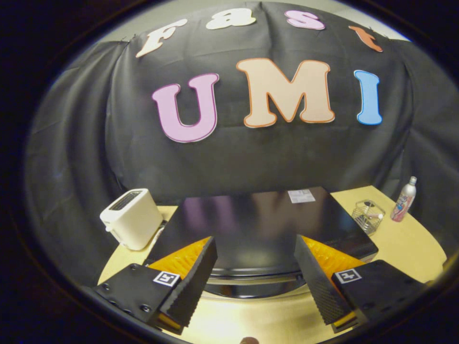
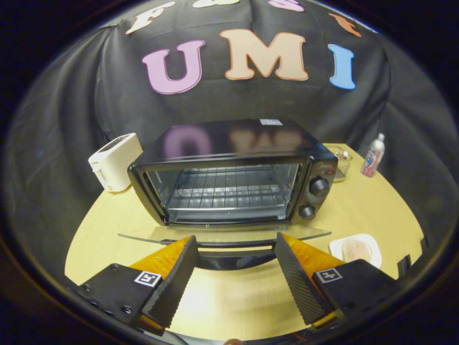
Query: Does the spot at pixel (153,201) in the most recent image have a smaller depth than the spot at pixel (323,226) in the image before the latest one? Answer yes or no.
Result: no
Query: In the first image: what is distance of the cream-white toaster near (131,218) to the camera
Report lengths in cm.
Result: ~38.4 cm
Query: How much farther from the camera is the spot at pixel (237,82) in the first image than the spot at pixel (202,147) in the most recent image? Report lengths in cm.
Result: 25.2 cm
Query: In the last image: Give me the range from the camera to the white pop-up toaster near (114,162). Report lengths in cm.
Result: ~40.0 cm
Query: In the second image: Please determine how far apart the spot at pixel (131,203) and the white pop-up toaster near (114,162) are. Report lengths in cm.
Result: ~15.6 cm
